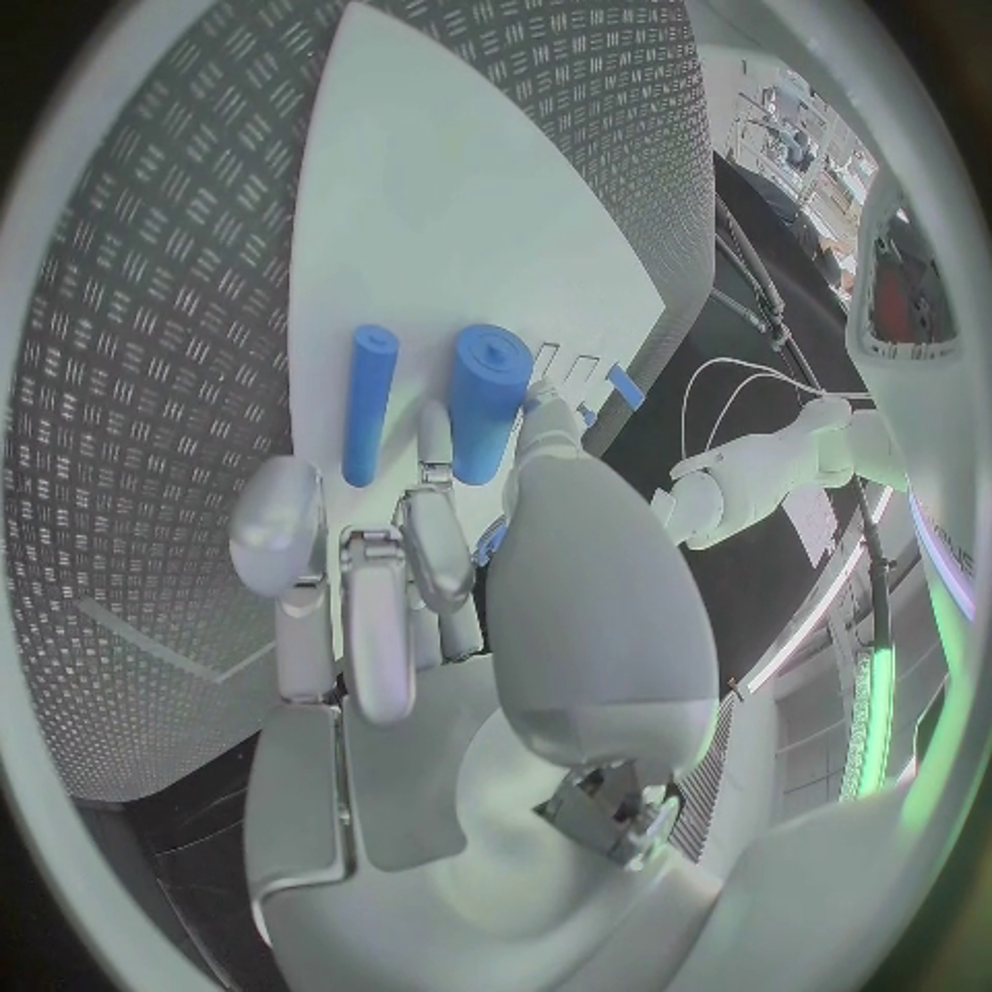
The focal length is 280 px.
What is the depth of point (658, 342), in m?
0.378
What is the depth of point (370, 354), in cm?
7.3
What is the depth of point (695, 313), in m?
0.469
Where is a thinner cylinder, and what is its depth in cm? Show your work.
Pixel: (373, 404)
Endpoints: (352, 483), (378, 327)
Size in pixels = √((378 - 352)² + (483 - 327)²) = 158 px
Real size ≈ 4.9 cm
Depth = focal length · real size / size in pixels = 280 · 4.9 / 158 = 8.7 cm
